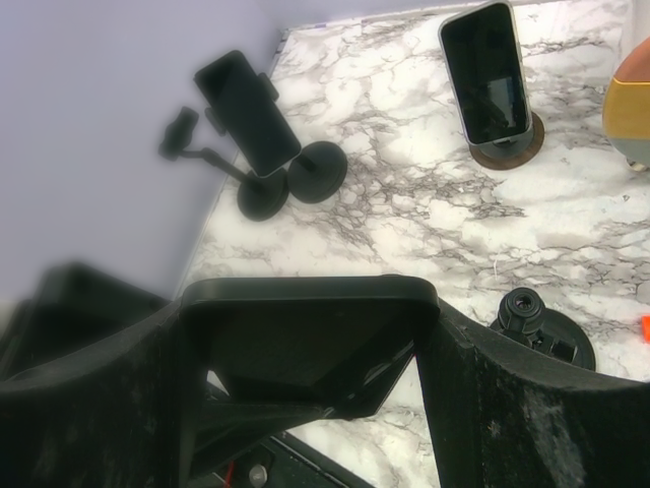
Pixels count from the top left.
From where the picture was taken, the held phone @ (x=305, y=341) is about 117 mm away.
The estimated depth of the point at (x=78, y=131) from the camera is 616 mm.
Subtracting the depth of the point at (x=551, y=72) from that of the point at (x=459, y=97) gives -73 mm.
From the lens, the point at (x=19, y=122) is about 554 mm away.
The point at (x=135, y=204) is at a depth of 715 mm.
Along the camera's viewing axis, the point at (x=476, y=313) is 488 mm out.
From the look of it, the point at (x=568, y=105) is 509 mm from the camera.
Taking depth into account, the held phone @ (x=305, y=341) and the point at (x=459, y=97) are 429 mm apart.
